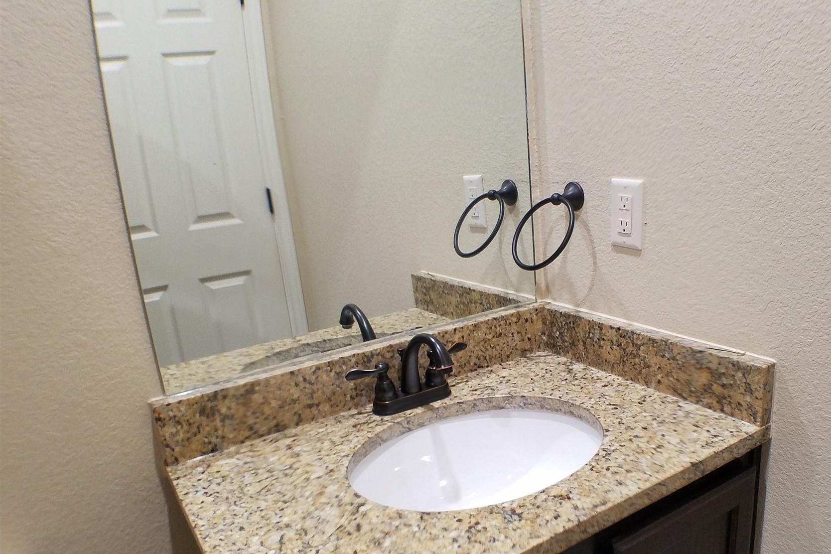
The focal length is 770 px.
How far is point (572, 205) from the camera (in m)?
1.35
